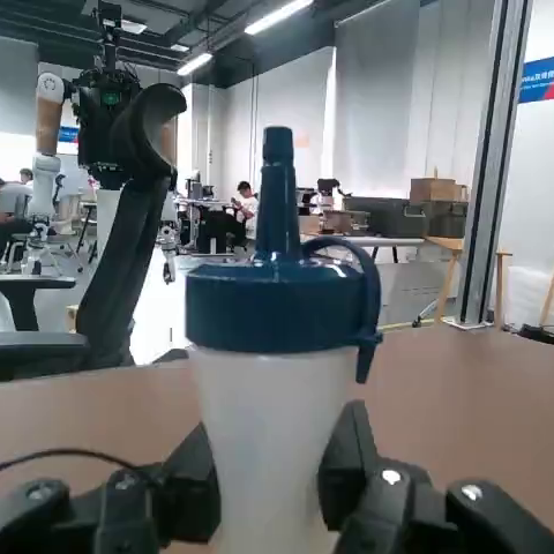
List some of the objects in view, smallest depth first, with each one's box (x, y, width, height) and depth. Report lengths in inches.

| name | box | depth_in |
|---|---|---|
| white desk | [342, 235, 83, 13] | 92.3 |
| cardboard box | [299, 215, 22, 20] | 95.4 |
| cardboard box | [324, 210, 28, 24] | 98.7 |
| wooden stool | [426, 237, 86, 92] | 99.6 |
| cardboard box | [410, 178, 57, 24] | 119.1 |

